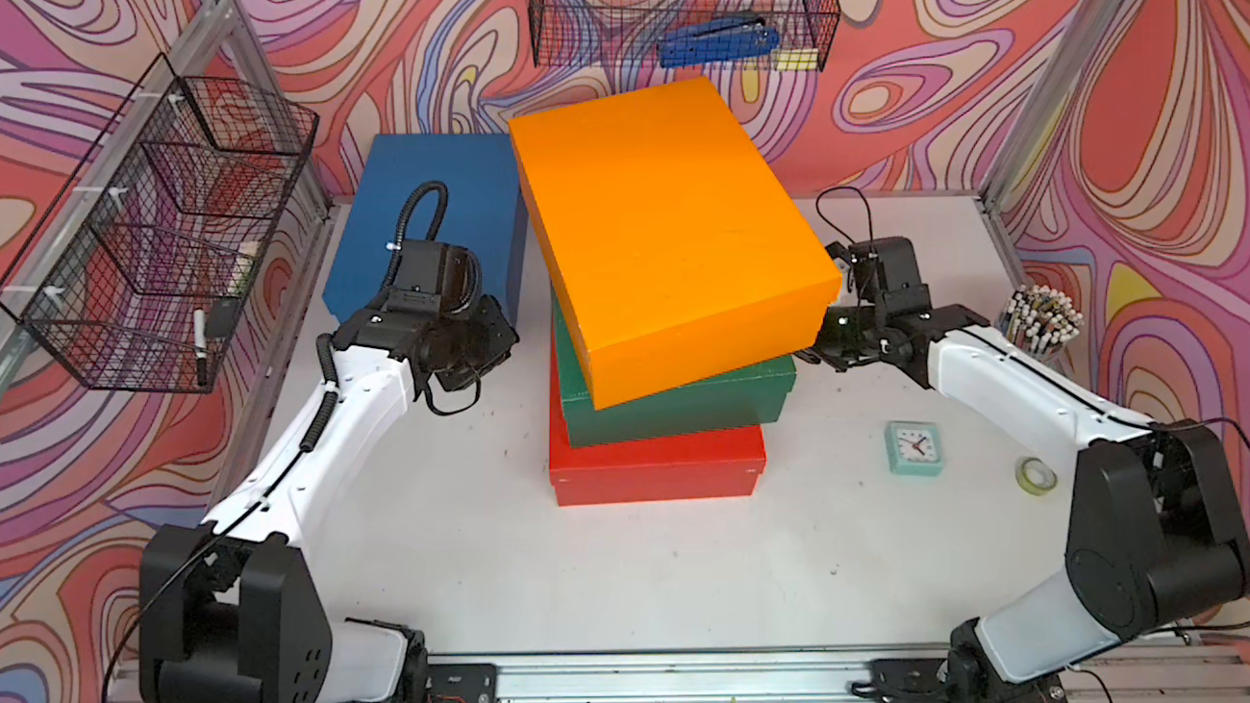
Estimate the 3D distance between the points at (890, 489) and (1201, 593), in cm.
46.6
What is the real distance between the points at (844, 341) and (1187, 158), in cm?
48.0
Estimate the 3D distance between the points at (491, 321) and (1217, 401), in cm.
81.7
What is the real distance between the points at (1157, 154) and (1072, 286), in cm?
24.5
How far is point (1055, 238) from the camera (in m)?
1.105
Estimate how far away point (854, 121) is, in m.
1.164
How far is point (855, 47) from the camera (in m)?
1.039
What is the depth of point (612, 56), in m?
1.065
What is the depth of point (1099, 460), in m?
0.461
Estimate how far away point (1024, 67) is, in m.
1.078
